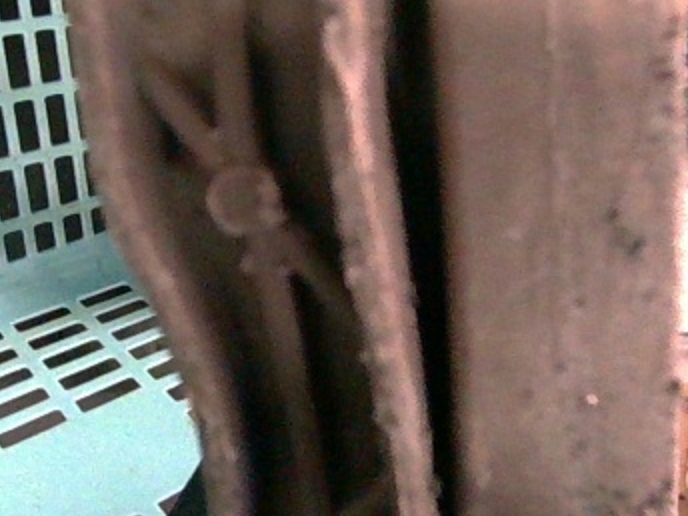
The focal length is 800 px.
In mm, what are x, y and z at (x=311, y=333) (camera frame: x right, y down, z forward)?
(-3, 6, 61)

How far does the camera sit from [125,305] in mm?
334

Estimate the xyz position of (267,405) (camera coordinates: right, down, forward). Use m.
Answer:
(-0.006, 0.011, 0.063)

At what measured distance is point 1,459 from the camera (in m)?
0.26

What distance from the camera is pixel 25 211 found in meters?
0.32

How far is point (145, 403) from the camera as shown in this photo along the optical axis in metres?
0.28

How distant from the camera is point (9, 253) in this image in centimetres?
31.9

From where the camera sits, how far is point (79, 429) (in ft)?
0.88

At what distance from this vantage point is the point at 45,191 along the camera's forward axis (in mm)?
323

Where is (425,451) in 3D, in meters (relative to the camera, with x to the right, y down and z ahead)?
(0.005, 0.013, 0.055)

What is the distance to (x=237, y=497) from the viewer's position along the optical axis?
0.06 metres

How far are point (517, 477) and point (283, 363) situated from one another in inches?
0.72

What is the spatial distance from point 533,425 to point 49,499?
22.4 centimetres

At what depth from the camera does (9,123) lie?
0.993 ft
